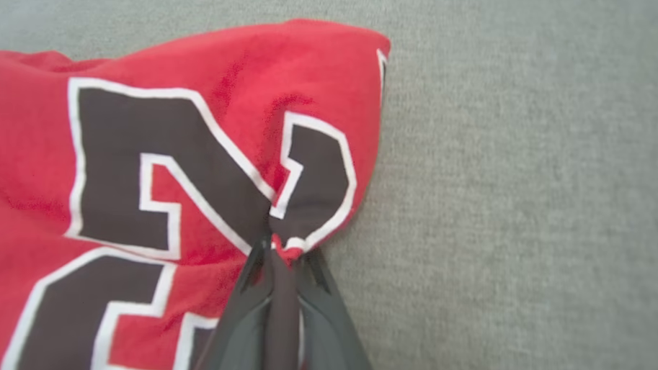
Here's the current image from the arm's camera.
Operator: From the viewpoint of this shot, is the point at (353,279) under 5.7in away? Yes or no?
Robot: Yes
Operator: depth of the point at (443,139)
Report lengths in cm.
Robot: 11cm
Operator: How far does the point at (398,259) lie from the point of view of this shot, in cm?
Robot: 9cm
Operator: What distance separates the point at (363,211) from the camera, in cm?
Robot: 10cm
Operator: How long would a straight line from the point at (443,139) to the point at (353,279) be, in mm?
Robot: 54mm
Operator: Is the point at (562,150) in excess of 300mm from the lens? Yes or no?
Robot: No
